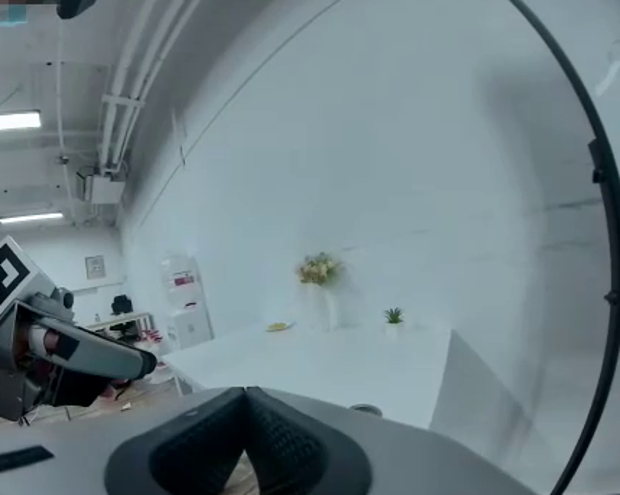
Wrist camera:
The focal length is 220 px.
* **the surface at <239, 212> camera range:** 1.27 m
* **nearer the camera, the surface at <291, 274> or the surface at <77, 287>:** The surface at <291, 274>
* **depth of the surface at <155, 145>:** 2.12 m
